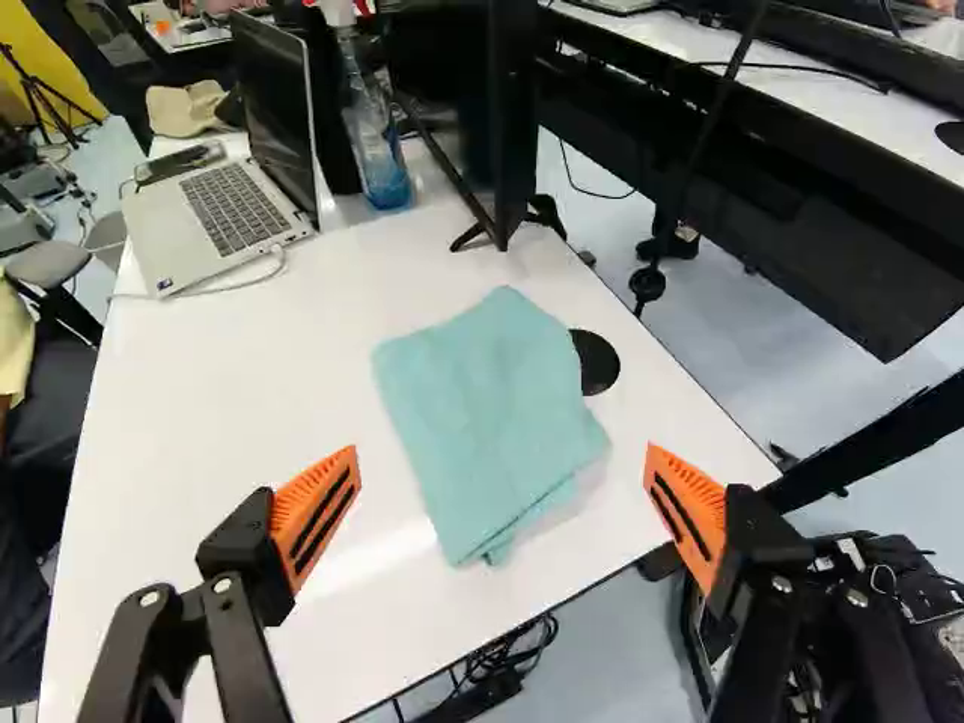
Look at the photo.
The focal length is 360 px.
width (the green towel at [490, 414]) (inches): 6.6
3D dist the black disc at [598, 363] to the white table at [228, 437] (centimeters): 37.9
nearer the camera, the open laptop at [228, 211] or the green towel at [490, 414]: green towel
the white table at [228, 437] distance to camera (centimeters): 34.4
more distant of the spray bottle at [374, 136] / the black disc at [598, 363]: spray bottle
